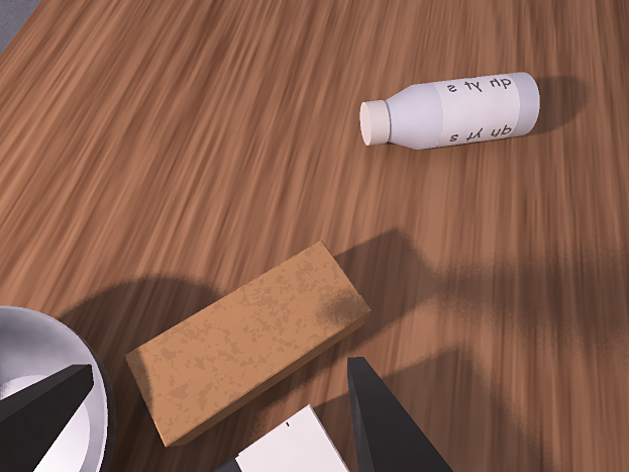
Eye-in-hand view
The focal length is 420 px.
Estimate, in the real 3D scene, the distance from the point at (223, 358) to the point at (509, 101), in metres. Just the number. 0.245
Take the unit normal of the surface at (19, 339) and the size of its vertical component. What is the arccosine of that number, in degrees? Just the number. 54
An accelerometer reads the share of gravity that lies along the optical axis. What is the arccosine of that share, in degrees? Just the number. 24
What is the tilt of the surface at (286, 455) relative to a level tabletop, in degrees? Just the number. 0
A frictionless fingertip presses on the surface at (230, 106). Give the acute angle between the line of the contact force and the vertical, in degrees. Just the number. 0
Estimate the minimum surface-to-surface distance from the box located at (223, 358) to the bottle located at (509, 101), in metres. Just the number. 0.089
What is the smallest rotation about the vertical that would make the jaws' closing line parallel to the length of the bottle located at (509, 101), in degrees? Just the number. 9
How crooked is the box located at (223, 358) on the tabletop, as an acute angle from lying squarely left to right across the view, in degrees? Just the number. 33
